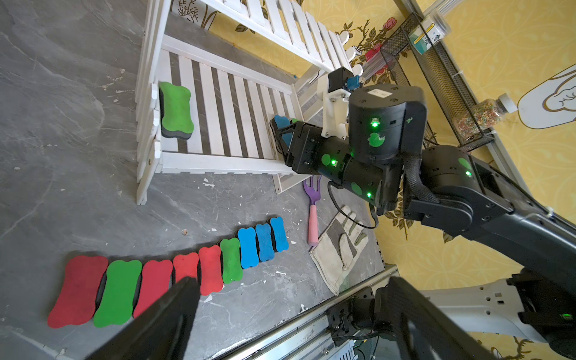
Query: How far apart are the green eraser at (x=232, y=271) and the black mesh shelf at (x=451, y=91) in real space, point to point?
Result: 73.1cm
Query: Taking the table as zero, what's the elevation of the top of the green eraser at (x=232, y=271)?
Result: 1.9cm
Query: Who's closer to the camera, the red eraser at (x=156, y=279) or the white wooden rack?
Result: the red eraser
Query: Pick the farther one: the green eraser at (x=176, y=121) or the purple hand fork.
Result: the purple hand fork
